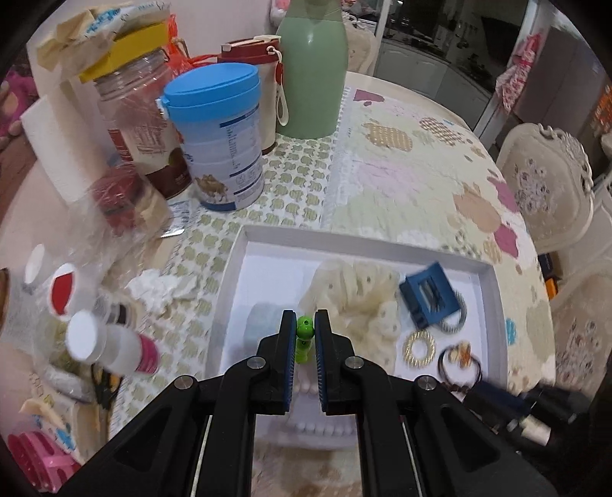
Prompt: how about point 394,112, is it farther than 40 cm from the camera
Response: yes

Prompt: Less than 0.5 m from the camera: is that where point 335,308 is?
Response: yes

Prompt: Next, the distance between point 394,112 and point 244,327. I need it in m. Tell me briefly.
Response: A string stretched from point 394,112 to point 244,327 would measure 0.587 m.

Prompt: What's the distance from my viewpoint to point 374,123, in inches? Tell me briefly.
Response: Point 374,123 lies at roughly 17.3 in from the camera.

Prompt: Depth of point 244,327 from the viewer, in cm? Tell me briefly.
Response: Relative to the camera, point 244,327 sits at a depth of 22.5 cm.

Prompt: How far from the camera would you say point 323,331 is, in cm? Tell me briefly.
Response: Point 323,331 lies at roughly 10.1 cm from the camera.

